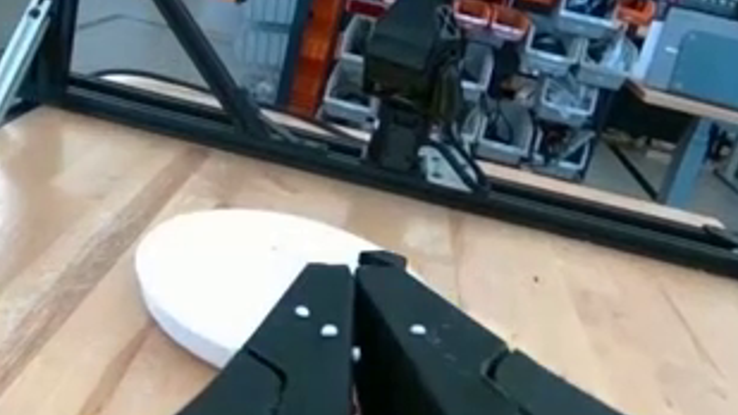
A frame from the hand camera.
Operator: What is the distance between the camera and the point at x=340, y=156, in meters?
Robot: Roughly 0.776m from the viewpoint.
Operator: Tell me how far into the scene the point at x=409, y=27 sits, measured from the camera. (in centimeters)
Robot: 71.1cm from the camera.
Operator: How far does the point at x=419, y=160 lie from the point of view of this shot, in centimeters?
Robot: I'd say 78.9cm.
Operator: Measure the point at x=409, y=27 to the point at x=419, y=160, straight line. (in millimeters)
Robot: Roughly 142mm.
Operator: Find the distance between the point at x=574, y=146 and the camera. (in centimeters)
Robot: I'd say 232.9cm.
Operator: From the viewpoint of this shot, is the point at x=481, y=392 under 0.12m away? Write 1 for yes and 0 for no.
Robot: 1
